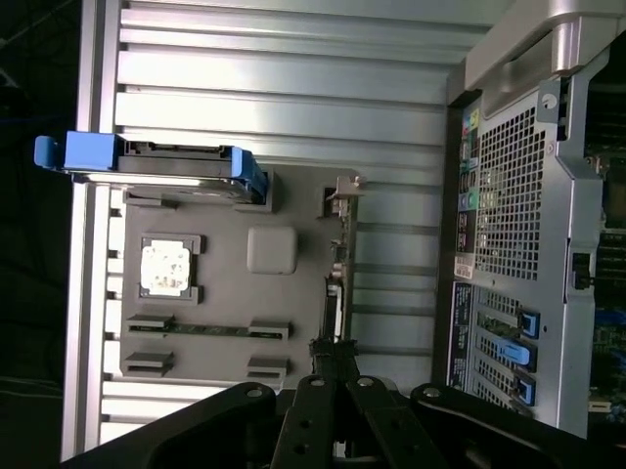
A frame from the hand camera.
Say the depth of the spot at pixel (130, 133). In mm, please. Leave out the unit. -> 372
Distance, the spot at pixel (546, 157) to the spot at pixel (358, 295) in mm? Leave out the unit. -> 204
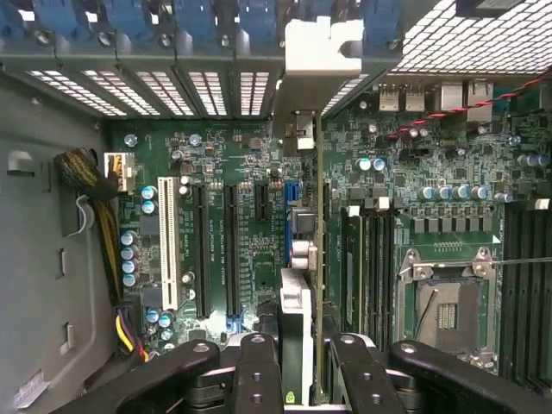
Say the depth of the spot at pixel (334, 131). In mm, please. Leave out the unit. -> 234
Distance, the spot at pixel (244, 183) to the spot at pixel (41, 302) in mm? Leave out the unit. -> 131
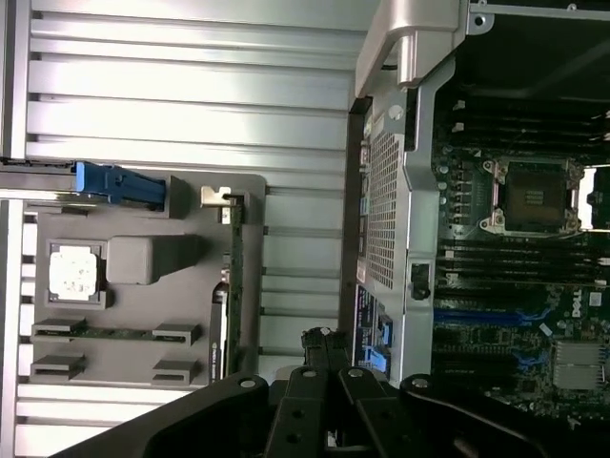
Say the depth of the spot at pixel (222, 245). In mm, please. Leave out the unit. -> 368
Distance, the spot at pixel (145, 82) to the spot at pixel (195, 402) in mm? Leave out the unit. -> 361
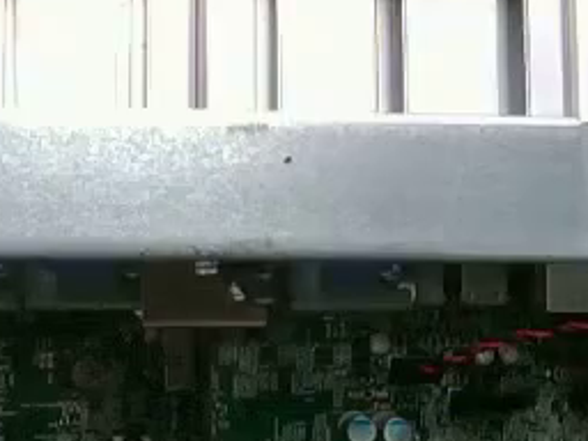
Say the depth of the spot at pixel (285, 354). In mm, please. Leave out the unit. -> 252
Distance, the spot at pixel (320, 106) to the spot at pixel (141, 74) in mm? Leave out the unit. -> 56
